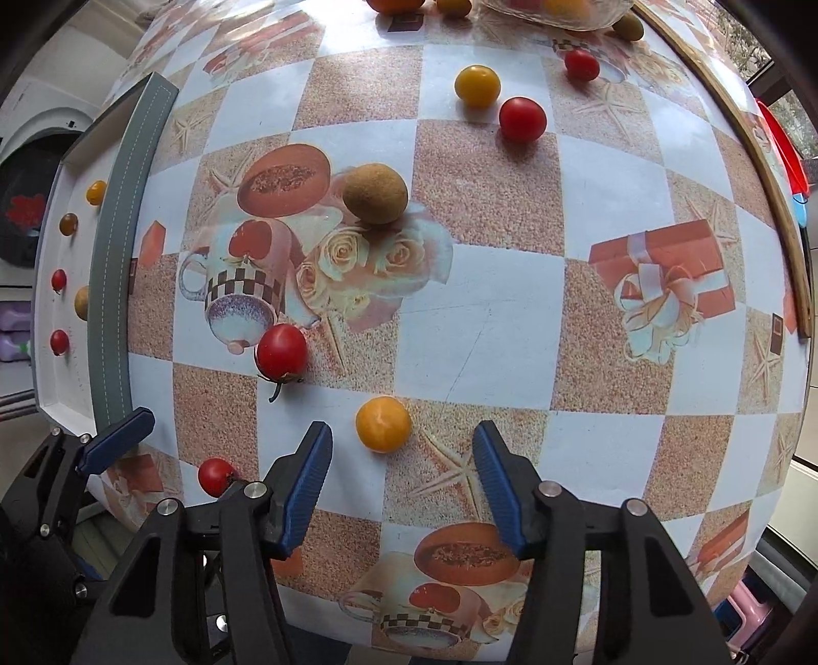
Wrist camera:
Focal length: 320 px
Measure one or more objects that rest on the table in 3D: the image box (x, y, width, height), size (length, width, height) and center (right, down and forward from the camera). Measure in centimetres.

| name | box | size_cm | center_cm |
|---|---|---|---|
| orange fruit | [356, 396, 56, 57] | [2.0, 1.9, 1.7] | [-0.9, 3.4, 11.8] |

